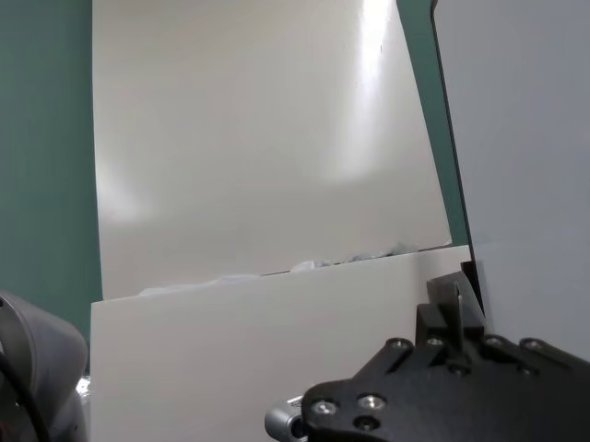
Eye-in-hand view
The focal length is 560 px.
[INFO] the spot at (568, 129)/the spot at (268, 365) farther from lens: the spot at (268, 365)
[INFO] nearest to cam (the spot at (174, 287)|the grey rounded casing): the grey rounded casing
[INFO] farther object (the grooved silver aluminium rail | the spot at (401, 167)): not in view
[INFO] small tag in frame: no
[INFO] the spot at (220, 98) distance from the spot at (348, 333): 71.7 cm
